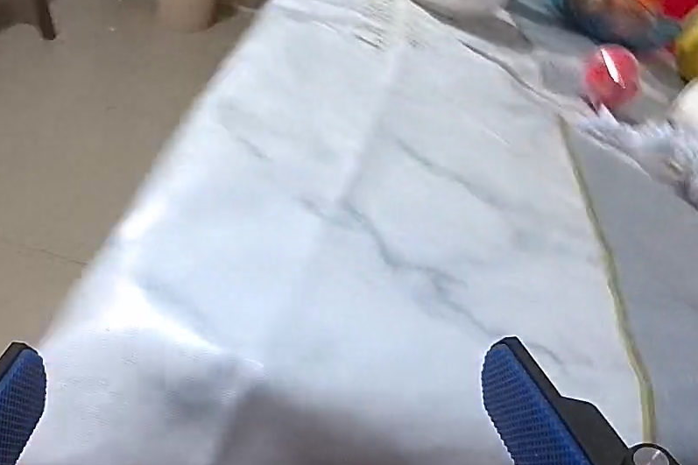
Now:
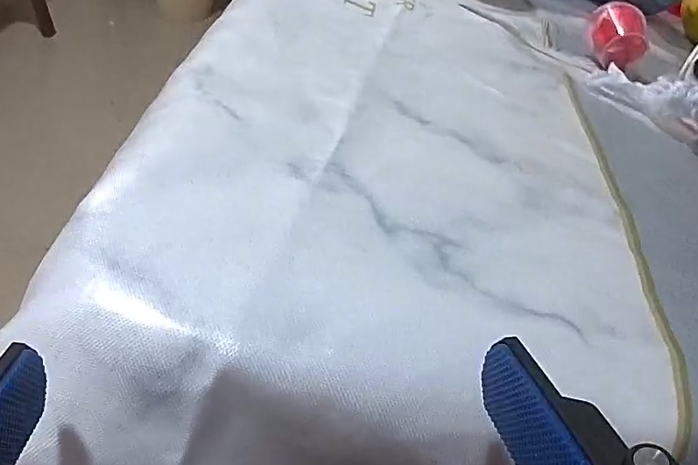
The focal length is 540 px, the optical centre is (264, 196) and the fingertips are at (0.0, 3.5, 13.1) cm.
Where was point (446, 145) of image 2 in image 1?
[447, 186]
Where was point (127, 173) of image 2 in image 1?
[159, 203]
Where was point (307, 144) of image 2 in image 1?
[321, 181]
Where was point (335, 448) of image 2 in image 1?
[344, 457]
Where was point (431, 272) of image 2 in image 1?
[431, 304]
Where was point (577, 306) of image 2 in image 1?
[559, 338]
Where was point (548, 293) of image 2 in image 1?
[534, 326]
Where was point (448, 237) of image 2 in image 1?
[446, 273]
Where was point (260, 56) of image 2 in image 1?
[278, 93]
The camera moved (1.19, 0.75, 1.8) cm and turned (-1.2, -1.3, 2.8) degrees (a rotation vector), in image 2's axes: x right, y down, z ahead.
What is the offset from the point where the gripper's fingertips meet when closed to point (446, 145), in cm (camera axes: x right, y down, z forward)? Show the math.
Match in image 1: (447, 186)
Lens distortion: too large to triangulate
Estimated depth ≈ 21.5 cm
Right of the camera ≈ 7.5 cm
Down from the camera ≈ -2.1 cm
Offset = (right, down, depth) - fingertips = (7.5, -2.1, 21.5) - (0.0, 3.5, 13.1) = (7.5, -5.6, 8.4) cm
Between the fingers? no
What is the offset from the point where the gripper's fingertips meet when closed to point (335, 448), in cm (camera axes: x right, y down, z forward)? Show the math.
Match in image 1: (344, 457)
Lens distortion: too large to triangulate
Estimated depth ≈ 12.0 cm
Right of the camera ≈ 1.7 cm
Down from the camera ≈ 6.1 cm
Offset = (right, down, depth) - fingertips = (1.7, 6.1, 12.0) - (0.0, 3.5, 13.1) = (1.7, 2.6, -1.1) cm
Between the fingers? no
